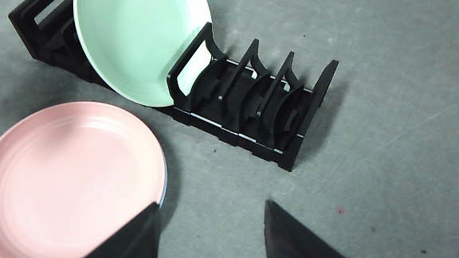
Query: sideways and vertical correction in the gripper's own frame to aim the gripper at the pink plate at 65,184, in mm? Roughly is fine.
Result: 167 left, then 140 down
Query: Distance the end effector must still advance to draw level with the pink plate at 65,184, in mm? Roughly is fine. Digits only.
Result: 260
